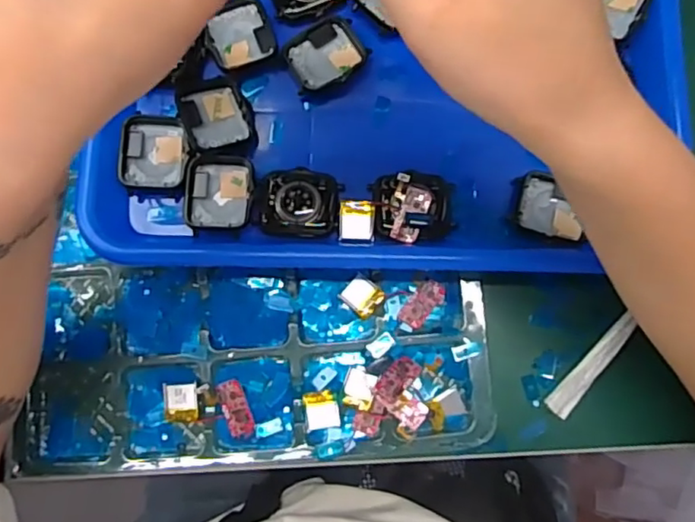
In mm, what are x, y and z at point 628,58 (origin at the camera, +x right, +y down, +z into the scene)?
(165, -119, 356)

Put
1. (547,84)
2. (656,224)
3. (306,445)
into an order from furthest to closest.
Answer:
(306,445)
(656,224)
(547,84)

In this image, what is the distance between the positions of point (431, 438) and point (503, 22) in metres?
0.226

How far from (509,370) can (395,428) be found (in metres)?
0.075

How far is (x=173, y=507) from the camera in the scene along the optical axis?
1.662ft

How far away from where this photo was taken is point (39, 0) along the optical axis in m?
0.140

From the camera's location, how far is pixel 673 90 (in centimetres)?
33.6

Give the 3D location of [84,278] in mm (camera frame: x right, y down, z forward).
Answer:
(-151, 10, 347)

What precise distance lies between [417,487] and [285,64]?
32.0cm

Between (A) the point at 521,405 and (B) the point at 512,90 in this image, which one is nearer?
(B) the point at 512,90

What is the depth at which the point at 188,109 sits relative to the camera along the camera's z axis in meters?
0.335

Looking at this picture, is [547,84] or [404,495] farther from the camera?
[404,495]

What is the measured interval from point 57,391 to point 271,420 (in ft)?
0.402

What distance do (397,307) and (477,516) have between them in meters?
0.204

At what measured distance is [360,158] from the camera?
1.146 feet

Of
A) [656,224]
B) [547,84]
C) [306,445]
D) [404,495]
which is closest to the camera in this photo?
[547,84]

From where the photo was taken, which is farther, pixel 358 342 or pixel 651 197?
pixel 358 342

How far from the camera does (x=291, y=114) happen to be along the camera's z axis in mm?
350

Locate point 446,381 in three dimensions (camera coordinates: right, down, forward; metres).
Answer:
(0.056, 0.068, 0.340)

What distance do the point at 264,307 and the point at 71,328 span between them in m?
0.111

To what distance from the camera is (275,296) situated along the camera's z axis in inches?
13.41

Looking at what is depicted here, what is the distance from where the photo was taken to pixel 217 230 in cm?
33.0

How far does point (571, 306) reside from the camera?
1.168 ft
